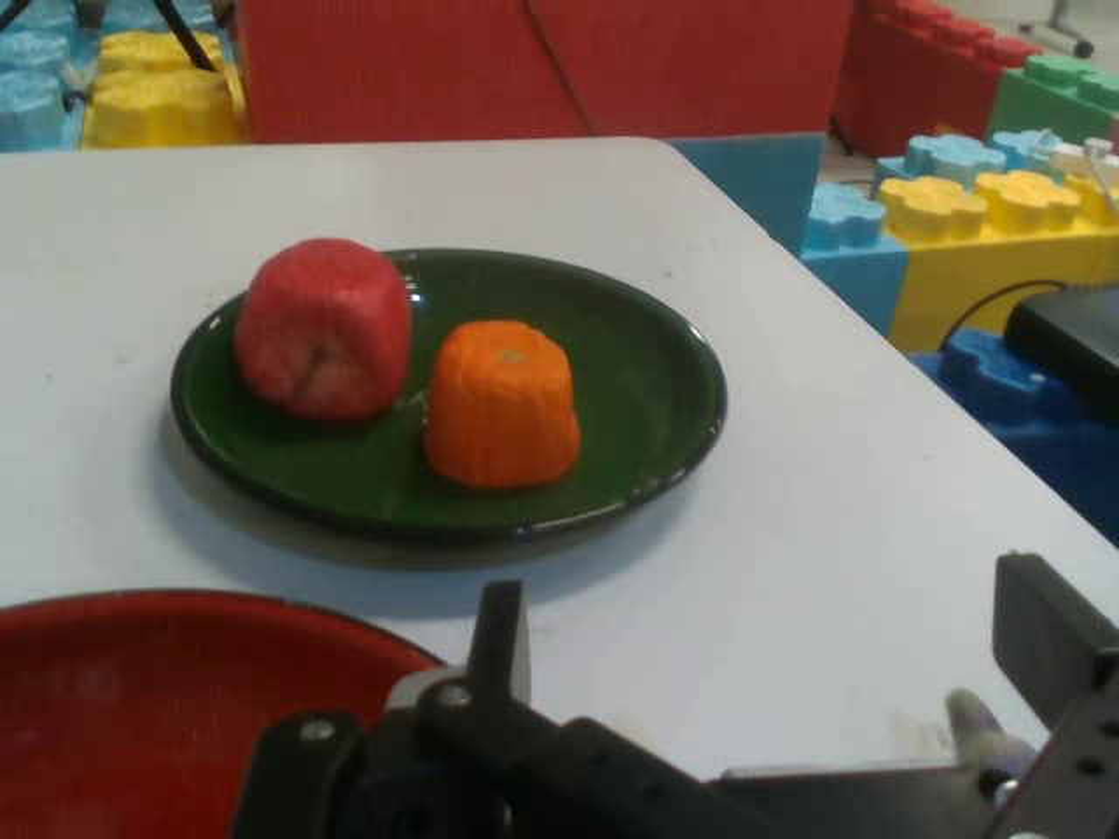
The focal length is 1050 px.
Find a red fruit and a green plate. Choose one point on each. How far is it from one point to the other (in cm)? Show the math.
Red fruit: pixel (324, 327), depth ≈ 41.3 cm
Green plate: pixel (651, 388), depth ≈ 47.1 cm
Difference across the image ≈ 13.4 cm
Depth difference = 47.1 - 41.3 = 5.8 cm
Total distance = √(difference across the image² + depth difference²) = √(13.4² + 5.8²) = 14.6 cm
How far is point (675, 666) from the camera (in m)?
0.345
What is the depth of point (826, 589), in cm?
38.3
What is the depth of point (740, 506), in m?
0.422
